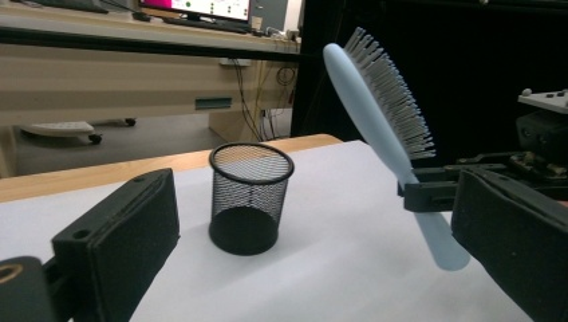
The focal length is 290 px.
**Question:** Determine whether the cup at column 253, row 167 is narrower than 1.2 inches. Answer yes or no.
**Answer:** No

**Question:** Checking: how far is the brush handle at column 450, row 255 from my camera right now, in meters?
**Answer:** 0.248 meters

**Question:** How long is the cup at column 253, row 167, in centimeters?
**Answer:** 12.4 centimeters

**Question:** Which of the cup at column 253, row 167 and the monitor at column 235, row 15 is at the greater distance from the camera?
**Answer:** The monitor

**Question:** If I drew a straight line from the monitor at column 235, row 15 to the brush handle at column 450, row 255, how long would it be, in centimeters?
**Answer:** 181.8 centimeters

